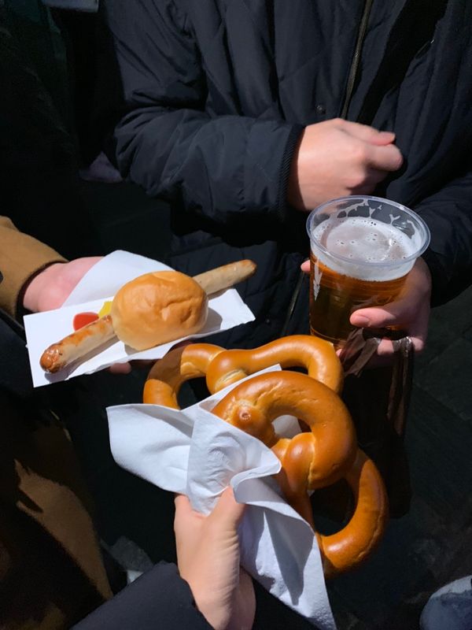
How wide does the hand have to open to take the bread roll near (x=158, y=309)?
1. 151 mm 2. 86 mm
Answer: 2
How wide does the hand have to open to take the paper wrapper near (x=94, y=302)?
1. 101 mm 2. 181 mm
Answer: 1
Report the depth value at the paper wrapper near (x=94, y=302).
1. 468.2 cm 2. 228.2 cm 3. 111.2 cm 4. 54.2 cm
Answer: 4
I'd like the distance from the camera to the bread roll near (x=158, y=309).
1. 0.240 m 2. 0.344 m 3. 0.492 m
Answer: 3
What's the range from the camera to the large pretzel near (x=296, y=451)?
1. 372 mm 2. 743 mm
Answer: 1
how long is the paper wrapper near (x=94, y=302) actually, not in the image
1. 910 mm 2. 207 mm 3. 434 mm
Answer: 2
